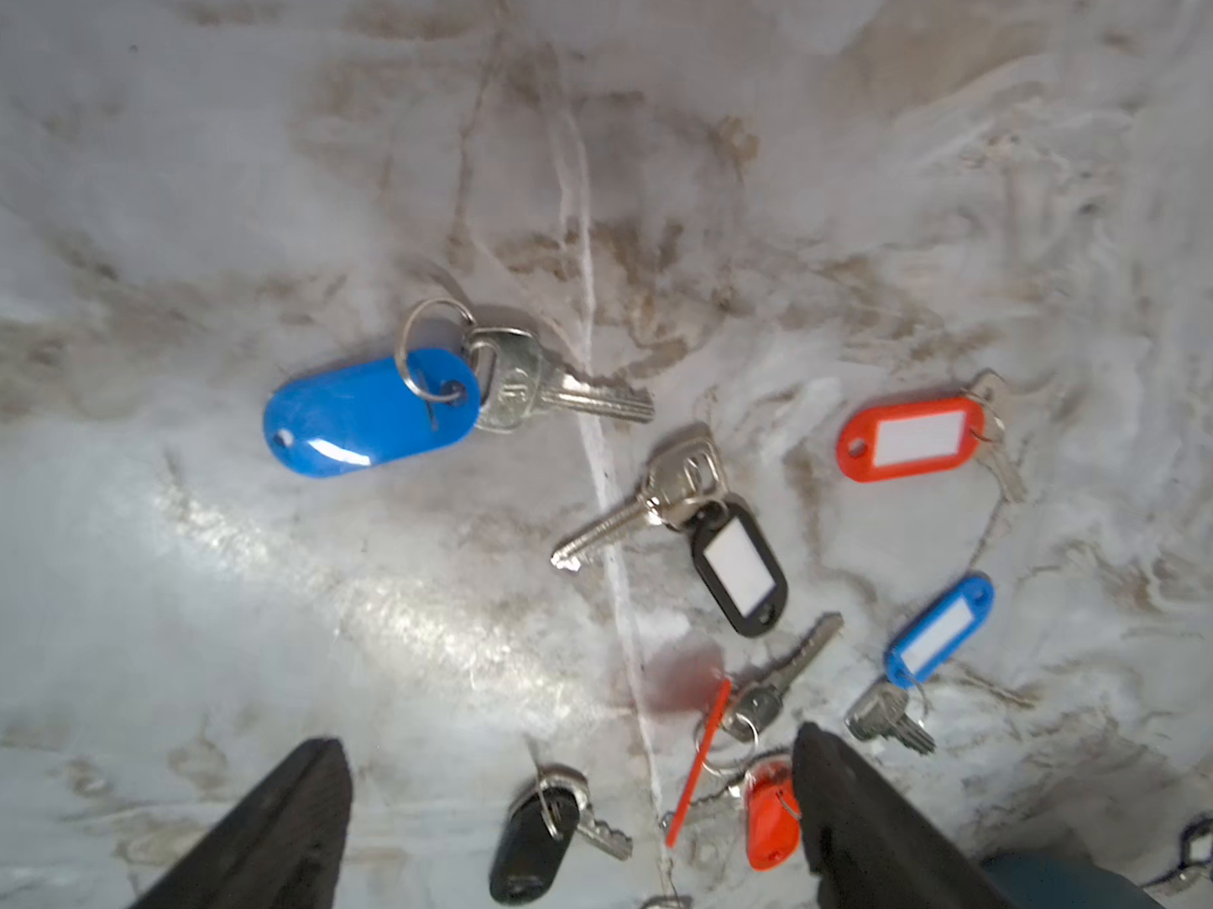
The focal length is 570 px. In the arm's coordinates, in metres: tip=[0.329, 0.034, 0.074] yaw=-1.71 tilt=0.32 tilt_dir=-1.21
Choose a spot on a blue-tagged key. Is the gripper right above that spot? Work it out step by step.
Blue-tagged key: pixel (369, 414)
Where the gripper would land: (508, 566)
Offset right in the image ~ -0.031 m
Offset up in the image ~ 0.045 m
Image right, in the arm's axes = (cos(yaw), sin(yaw)) = (cos(-1.71), sin(-1.71)) = (-0.139, -0.990)
Image up, in the arm's axes = (-sin(yaw), cos(yaw)) = (0.990, -0.139)
Move = offset right * image right + offset up * image up = -0.031 * (-0.139, -0.990) + 0.045 * (0.990, -0.139) = (0.049, 0.024) m
Target = tip + move = (0.329, 0.034) + (0.049, 0.024) = (0.378, 0.058) m
Length of the move = sqrt(0.049**2 + 0.024**2) = 0.055 m
Lined up (within 0.02 m)? 0.055 >= 0.02, so no
